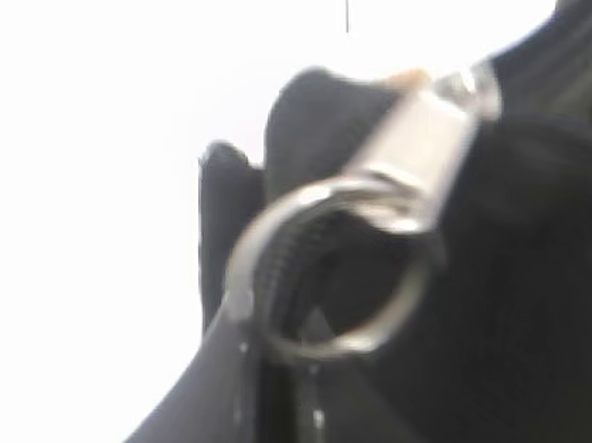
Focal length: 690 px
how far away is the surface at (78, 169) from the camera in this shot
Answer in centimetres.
47.6 centimeters.

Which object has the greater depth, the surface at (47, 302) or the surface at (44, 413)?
The surface at (47, 302).

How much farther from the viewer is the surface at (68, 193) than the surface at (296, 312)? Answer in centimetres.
35.3 centimeters.

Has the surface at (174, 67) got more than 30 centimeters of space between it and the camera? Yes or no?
Yes.

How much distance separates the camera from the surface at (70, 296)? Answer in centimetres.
39.3 centimeters.

